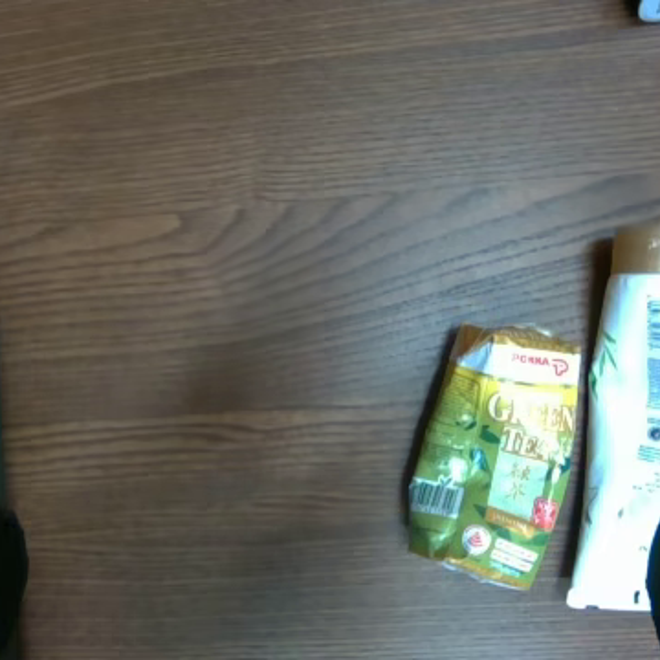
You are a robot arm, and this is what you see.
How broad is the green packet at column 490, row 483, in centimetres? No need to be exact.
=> Around 7 centimetres across.
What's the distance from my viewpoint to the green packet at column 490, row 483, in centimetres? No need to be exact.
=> Looks like 31 centimetres.
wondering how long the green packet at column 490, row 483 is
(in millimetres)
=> Maybe 128 millimetres.
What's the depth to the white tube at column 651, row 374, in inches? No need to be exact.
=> Somewhere near 12 inches.
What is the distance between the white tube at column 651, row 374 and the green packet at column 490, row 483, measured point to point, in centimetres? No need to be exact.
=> roughly 10 centimetres
